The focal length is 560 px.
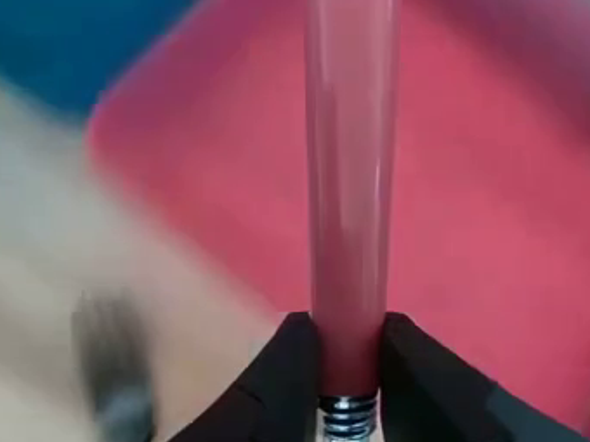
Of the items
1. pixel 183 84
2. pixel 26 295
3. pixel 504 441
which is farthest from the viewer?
pixel 183 84

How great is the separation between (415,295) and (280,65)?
127 millimetres

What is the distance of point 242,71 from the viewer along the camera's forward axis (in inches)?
10.54

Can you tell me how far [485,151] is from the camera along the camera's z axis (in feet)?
0.914

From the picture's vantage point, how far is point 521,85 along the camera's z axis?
0.920ft

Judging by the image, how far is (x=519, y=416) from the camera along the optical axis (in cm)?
6.5

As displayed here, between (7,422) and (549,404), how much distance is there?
0.241 meters

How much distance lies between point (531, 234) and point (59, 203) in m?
0.222

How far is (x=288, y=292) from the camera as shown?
25.5 centimetres

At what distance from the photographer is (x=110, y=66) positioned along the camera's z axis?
0.259m

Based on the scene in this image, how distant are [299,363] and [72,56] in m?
0.225

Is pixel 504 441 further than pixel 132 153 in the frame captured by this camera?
No

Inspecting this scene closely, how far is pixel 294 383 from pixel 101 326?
0.186 meters

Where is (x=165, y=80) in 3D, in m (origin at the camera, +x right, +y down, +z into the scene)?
(-0.059, -0.065, 0.261)

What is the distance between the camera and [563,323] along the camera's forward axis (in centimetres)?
27.1

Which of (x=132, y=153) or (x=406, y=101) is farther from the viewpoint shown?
(x=406, y=101)

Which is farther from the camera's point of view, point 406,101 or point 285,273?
point 406,101

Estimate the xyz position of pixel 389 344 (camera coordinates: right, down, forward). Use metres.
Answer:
(0.015, 0.020, 0.090)

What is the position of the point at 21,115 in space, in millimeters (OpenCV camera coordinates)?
(-120, -47, 249)

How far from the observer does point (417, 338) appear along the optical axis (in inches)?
3.62

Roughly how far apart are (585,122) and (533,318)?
0.328ft

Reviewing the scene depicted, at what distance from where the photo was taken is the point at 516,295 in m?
0.270

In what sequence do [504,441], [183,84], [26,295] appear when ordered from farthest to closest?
[183,84]
[26,295]
[504,441]
